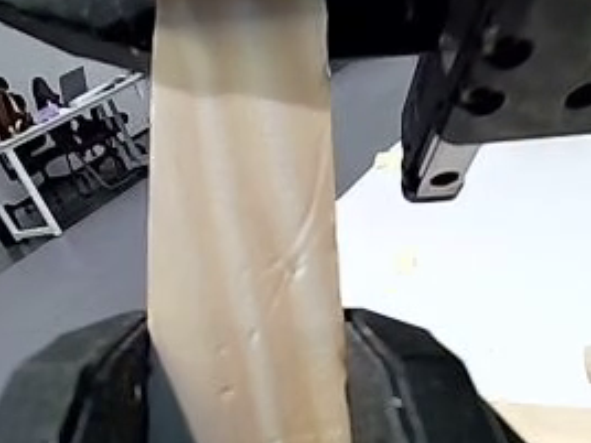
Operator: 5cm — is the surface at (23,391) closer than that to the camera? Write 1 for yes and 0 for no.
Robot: 0
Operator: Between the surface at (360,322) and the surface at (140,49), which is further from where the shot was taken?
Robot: Of the surface at (140,49) and the surface at (360,322), the one sitting further away is the surface at (140,49).
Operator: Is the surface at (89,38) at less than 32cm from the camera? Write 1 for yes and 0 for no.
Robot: 1
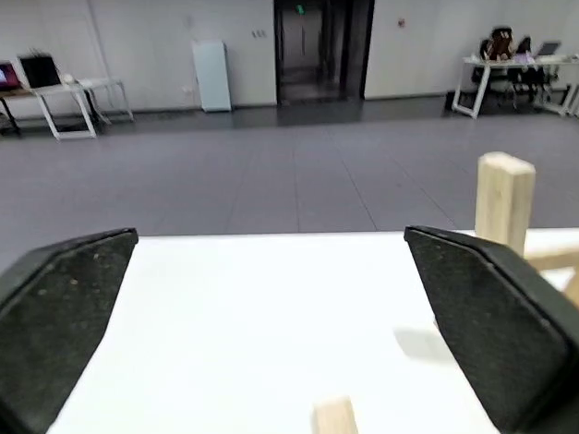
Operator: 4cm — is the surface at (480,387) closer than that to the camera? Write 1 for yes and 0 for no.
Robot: 0
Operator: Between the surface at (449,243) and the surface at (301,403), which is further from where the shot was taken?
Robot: Of the surface at (301,403) and the surface at (449,243), the one sitting further away is the surface at (301,403).
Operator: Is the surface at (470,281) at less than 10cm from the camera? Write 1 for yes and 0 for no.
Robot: 1
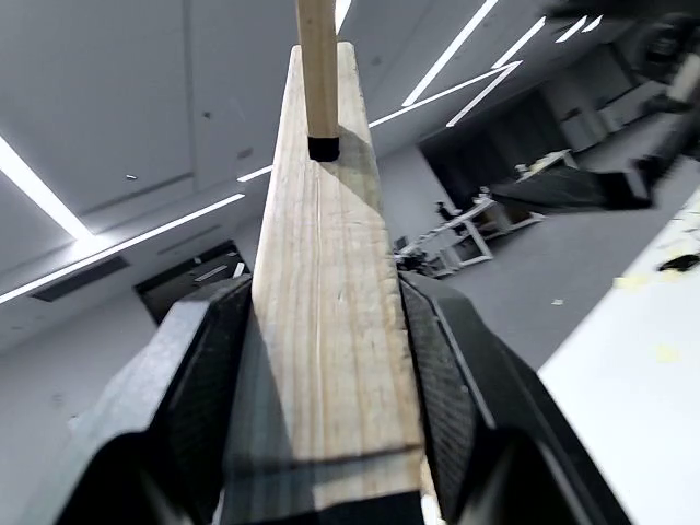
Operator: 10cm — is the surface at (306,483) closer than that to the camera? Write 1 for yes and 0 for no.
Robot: 1
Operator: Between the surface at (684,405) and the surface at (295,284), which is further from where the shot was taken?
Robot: Of the surface at (295,284) and the surface at (684,405), the one sitting further away is the surface at (684,405).
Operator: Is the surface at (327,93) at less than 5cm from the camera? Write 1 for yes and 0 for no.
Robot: 0
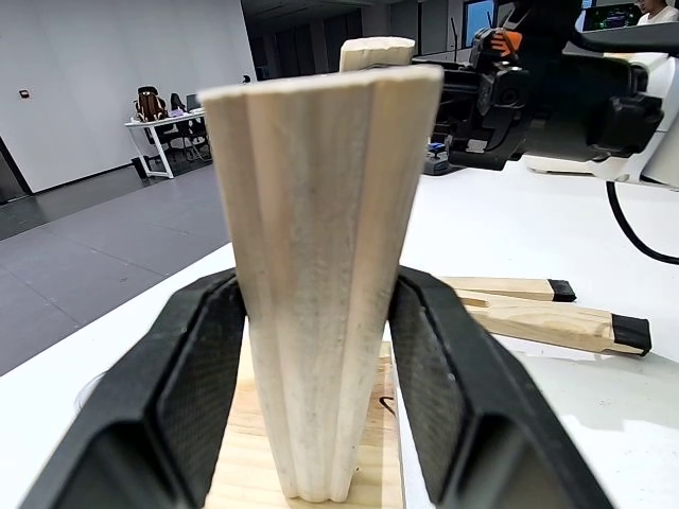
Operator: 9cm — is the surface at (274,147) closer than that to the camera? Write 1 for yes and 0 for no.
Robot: 1
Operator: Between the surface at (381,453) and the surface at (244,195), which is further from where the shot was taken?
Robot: Of the surface at (244,195) and the surface at (381,453), the one sitting further away is the surface at (381,453).
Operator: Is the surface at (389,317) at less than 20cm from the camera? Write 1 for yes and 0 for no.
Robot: 1
